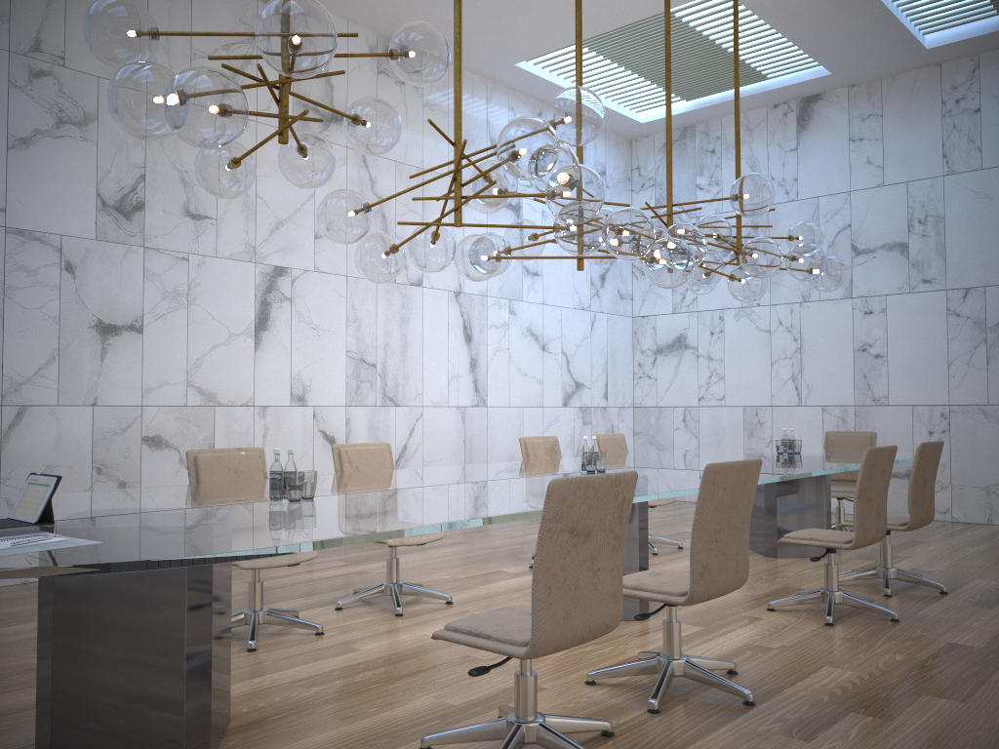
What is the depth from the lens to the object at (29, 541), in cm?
242.1
